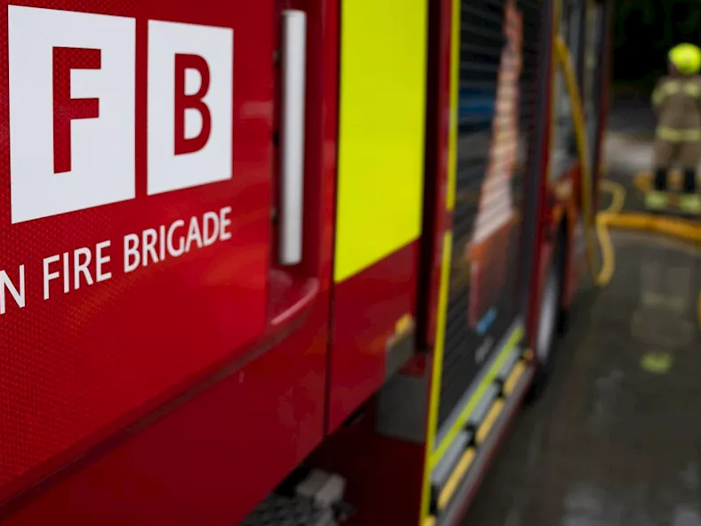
Whats the length of the vertical door handle
Use m. Reply in plain English. -> I'd guess 0.38 m.
I'm about to grab the vertical door handle. How wide is it, in m? Reply in plain English. -> 0.03 m or so.
How far from the camera would you say the vertical door handle is, in m? Reply in plain English. -> 1.71 m from the camera.
